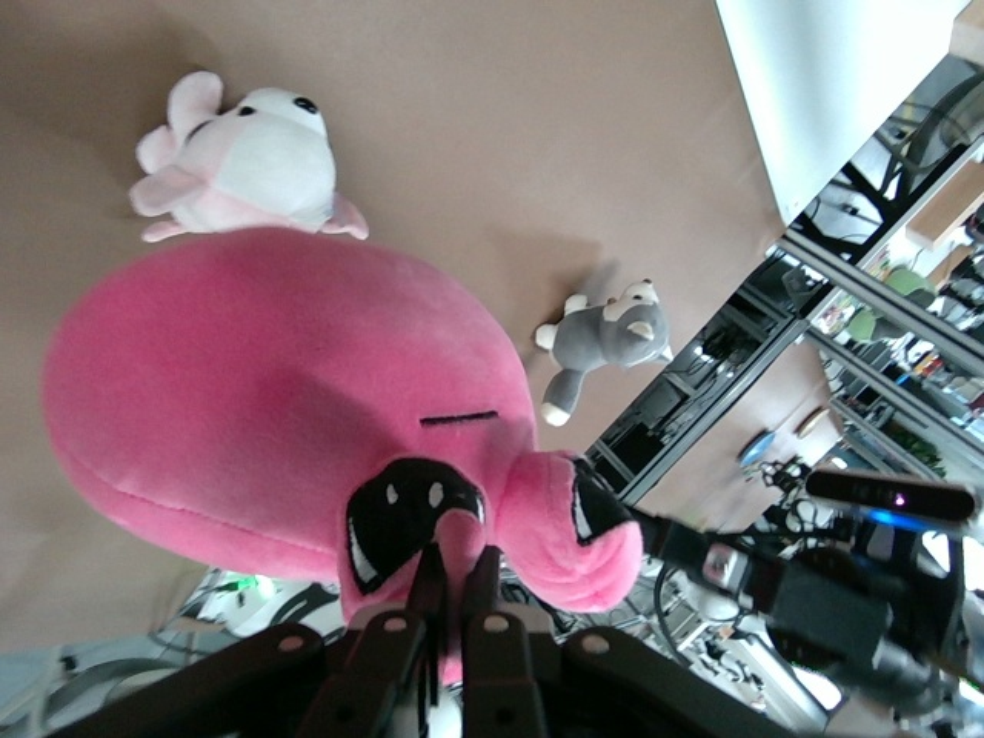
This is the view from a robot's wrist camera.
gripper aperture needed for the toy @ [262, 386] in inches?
4.4 inches
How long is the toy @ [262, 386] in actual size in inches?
7.3 inches
